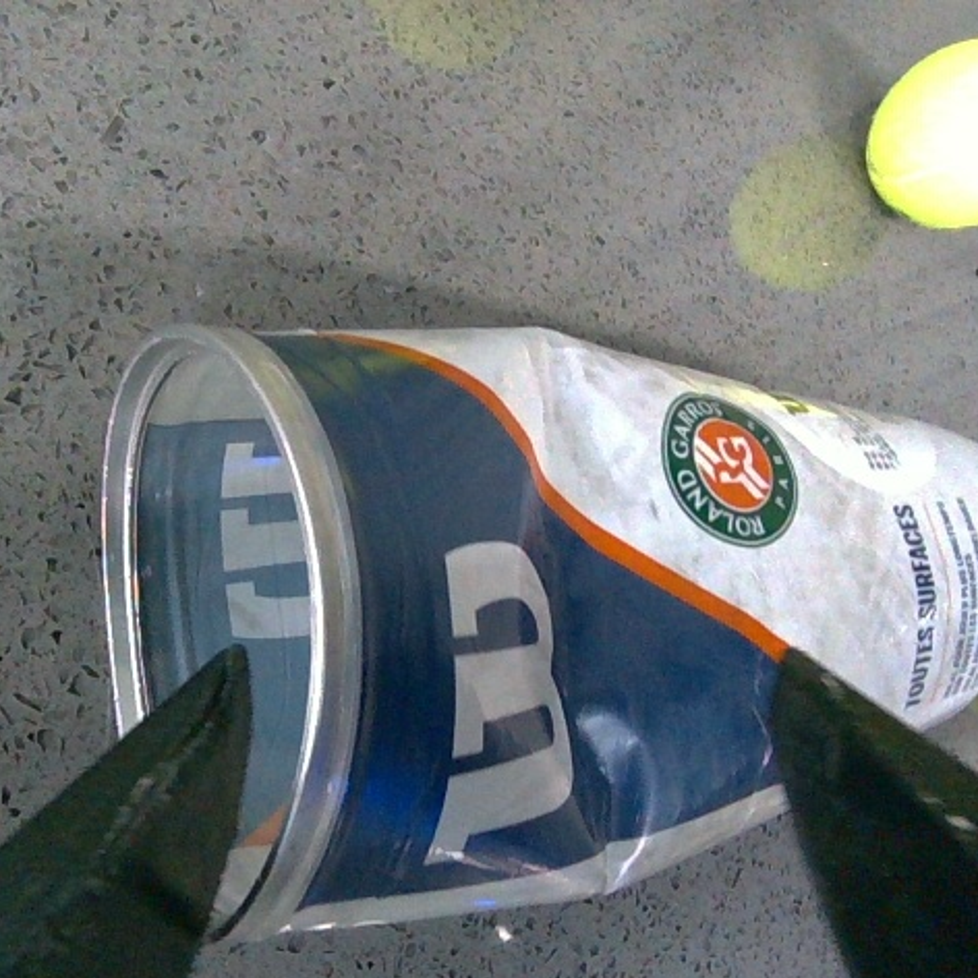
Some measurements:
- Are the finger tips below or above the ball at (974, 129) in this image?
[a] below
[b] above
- [a]
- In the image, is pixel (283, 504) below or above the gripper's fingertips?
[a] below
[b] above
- [b]
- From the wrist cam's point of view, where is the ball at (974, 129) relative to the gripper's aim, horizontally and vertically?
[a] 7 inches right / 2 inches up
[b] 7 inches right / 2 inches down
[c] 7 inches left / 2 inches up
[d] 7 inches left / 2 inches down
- [a]
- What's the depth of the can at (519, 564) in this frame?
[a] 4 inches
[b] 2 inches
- [a]
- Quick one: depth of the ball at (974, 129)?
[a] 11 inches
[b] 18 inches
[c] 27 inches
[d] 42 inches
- [a]
